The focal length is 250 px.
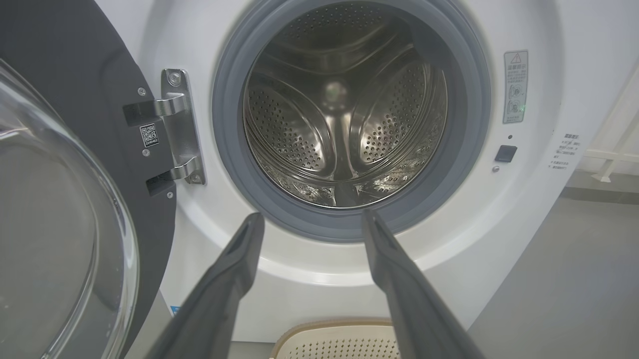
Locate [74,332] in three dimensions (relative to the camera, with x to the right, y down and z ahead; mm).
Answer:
(-196, 128, 183)

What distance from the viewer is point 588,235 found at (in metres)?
0.883

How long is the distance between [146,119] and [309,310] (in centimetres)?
37.8

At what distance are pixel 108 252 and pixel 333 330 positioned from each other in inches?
14.75

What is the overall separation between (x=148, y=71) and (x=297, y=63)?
13.39 inches

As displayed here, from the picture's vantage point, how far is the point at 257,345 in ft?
1.610

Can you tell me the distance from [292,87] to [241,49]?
32.0 centimetres

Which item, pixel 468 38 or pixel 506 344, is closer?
pixel 468 38

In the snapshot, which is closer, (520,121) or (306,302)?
(520,121)

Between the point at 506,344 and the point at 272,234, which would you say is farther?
the point at 506,344

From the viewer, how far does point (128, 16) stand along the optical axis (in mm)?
208

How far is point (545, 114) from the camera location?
0.872 ft

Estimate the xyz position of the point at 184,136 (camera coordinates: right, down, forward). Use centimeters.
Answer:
(-15.0, -4.0, 27.5)

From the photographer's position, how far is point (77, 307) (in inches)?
7.47

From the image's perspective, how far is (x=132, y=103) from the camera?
0.203 m

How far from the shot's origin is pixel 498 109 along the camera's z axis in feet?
0.890

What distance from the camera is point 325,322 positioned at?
1.384 ft

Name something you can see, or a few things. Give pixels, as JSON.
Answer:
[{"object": "door", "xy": [60, 199]}]
